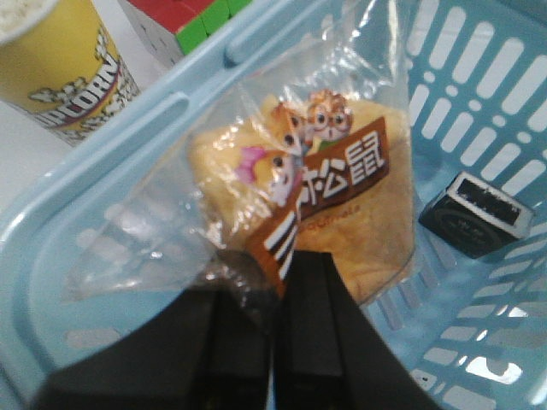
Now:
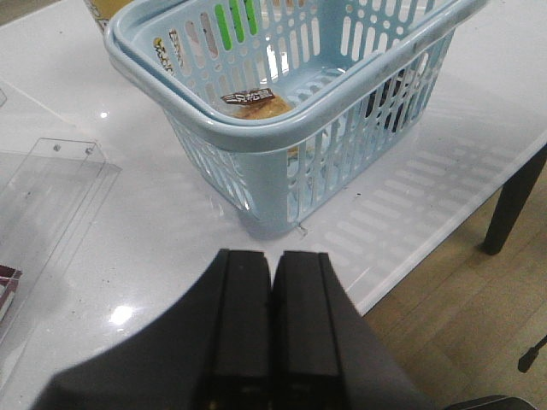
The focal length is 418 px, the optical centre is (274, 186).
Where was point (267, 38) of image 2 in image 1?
hidden
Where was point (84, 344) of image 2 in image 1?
out of view
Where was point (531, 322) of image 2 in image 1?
out of view
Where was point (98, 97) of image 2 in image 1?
[26, 172]
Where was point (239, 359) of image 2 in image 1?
on the gripper
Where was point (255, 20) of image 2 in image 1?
hidden
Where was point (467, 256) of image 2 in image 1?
hidden
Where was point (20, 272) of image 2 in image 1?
out of view
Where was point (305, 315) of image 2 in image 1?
on the gripper
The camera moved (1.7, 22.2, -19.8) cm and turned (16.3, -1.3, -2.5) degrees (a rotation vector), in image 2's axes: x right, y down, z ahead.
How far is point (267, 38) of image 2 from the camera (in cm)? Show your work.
In image 1: hidden, so can't triangulate
Depth ≈ 50.3 cm
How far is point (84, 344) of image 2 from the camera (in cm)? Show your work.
In image 1: out of view, so can't triangulate
Depth ≈ 38.6 cm
